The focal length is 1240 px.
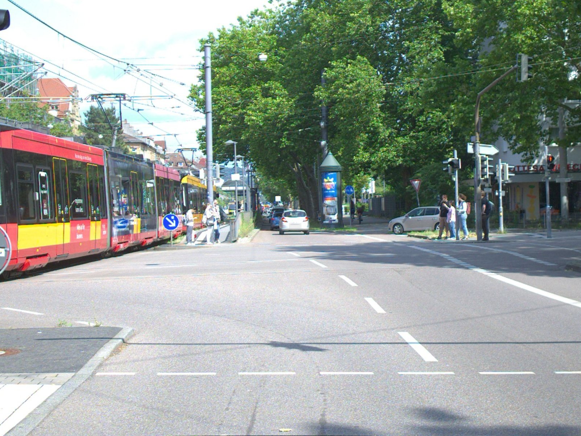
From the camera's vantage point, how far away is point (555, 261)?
103ft

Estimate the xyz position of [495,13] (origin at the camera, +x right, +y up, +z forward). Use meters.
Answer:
(10.18, 10.07, 61.90)

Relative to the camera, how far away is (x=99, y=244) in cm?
3380

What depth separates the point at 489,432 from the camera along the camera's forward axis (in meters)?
8.21

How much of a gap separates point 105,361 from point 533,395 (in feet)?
13.3

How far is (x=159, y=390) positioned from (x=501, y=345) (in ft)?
15.5

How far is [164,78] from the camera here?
49.3m

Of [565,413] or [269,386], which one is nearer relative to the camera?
[565,413]

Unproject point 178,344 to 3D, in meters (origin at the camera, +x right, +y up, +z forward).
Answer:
(-1.20, -1.35, 13.37)

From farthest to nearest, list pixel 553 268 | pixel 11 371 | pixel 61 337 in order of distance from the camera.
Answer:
pixel 553 268
pixel 61 337
pixel 11 371

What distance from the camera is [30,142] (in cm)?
2650

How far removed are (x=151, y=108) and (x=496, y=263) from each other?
2613cm

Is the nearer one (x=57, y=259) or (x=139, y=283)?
(x=139, y=283)

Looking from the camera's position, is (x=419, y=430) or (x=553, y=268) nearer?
(x=419, y=430)

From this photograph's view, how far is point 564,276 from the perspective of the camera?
26.1 m

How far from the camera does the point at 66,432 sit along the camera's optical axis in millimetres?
8185

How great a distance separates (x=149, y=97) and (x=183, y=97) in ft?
4.51

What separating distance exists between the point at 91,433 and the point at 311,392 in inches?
91.4

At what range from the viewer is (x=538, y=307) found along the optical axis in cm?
1859

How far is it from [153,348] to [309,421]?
467 cm

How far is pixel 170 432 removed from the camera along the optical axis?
8.20 metres

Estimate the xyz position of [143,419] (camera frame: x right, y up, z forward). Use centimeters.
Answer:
(-102, -139, 861)

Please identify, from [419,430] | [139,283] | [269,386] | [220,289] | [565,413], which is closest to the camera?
[419,430]
